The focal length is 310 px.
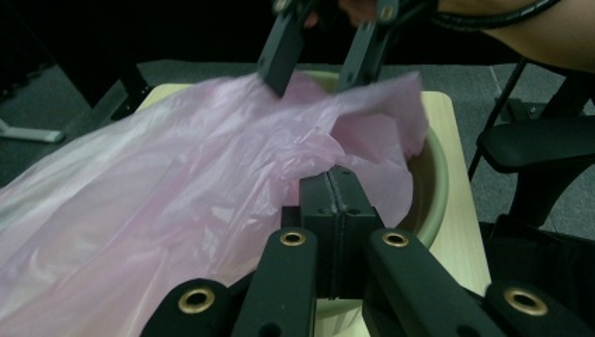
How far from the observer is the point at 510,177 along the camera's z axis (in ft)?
4.065

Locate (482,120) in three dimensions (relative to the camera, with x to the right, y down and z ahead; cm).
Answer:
(86.4, -22.8, 142.0)

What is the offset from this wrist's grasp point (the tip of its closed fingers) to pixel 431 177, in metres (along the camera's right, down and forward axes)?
(0.080, -0.001, 0.091)

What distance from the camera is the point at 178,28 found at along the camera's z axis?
1.457m

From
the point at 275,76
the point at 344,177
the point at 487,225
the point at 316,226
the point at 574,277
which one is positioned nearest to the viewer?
the point at 316,226

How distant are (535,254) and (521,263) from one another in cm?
2.8

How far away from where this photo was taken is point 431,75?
1.677 m

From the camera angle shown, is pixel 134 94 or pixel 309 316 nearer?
pixel 309 316

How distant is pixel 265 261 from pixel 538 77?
2.032 metres

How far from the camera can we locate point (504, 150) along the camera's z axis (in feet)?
1.522

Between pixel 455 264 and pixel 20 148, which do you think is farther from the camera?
pixel 20 148

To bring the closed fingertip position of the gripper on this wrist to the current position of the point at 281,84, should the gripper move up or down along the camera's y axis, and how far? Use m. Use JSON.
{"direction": "up", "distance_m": 0.054}

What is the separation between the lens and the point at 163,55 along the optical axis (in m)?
1.599

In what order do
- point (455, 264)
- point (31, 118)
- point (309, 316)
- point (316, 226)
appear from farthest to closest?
point (31, 118) → point (455, 264) → point (316, 226) → point (309, 316)

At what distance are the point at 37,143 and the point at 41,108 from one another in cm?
35.4

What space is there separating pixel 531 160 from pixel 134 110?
6.028ft

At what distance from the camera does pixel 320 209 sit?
0.089 meters

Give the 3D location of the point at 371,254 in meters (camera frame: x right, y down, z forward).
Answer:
(0.017, 0.020, 0.072)

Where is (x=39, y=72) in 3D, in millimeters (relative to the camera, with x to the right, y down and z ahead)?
(-1821, -681, 2136)

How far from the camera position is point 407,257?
67mm

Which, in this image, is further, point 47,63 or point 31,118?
point 47,63

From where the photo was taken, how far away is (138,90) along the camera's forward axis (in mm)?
1679

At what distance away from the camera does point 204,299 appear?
0.202 ft

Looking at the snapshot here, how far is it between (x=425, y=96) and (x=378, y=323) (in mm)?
556

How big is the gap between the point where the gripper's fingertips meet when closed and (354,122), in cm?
6.4

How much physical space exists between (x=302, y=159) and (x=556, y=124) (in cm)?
53.6

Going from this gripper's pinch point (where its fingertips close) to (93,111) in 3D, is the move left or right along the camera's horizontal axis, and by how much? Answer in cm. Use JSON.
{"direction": "left", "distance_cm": 121.0}
